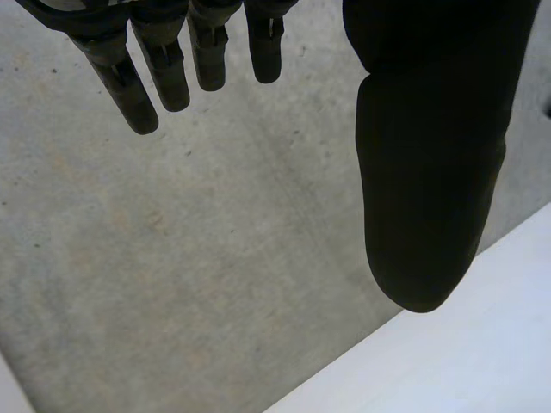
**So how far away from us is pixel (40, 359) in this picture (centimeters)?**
57.2 cm.

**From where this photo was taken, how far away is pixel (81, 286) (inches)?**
23.4 in.

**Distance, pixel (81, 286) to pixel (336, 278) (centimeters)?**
47.2 cm.

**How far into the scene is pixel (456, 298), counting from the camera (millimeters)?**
609 mm.

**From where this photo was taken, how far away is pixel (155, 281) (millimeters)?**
616 mm.

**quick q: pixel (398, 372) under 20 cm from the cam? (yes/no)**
No.

